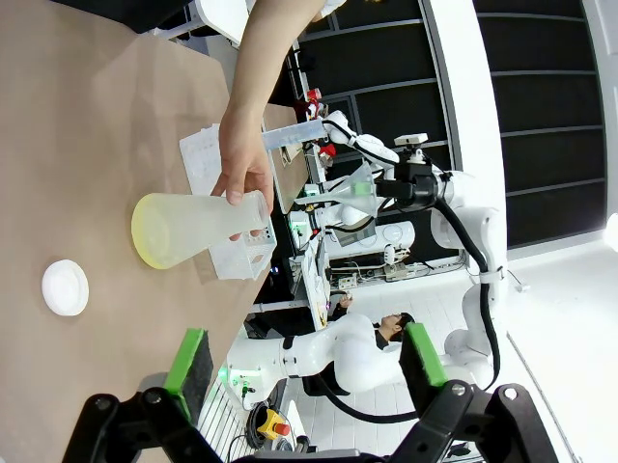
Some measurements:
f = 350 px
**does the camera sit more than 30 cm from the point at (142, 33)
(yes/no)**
Yes

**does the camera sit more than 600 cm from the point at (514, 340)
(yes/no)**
No

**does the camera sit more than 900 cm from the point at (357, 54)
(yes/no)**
No

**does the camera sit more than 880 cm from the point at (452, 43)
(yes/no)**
No

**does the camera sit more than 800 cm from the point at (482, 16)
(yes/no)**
No

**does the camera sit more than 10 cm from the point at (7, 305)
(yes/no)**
Yes

